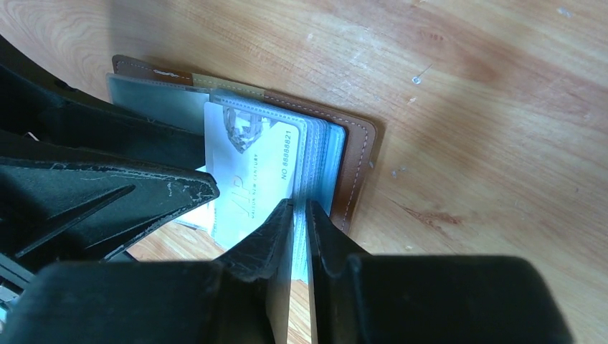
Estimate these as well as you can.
<question>Suppose the leather near x=130, y=67 leans over sideways onto the pale credit card near x=249, y=140. Which side of the leather near x=130, y=67 should be propped, right or left, camera's view?</question>
<answer>right</answer>
<question>A cursor meant for the pale credit card near x=249, y=140 was placed on the leather near x=130, y=67 by mistake. Which direction, as seen in this photo, corrects it: right or left?</question>
<answer>right</answer>
